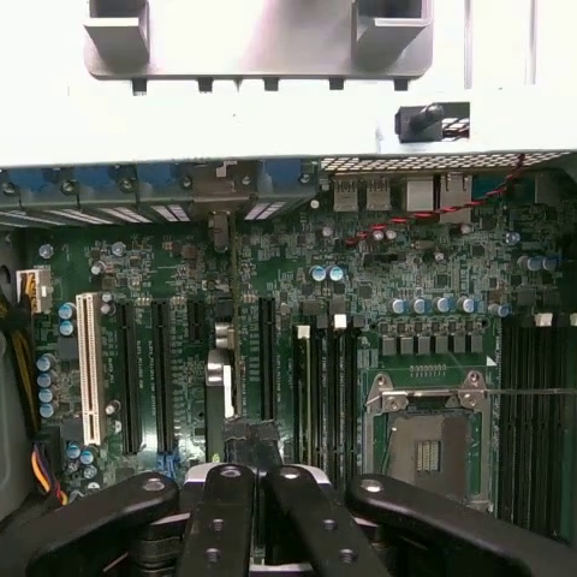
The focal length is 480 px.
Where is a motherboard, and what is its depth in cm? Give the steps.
Pixel: (326, 323)
Edges: (36, 343), (555, 343)
Size in pixels = 555 - 36 = 519 px
Actual size: about 30.6 cm
Depth = focal length * actual size / size in pixels = 480 * 30.6 / 519 = 28.3 cm
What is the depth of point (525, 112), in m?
0.122
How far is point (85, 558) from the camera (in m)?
0.086
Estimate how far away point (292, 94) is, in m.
0.120
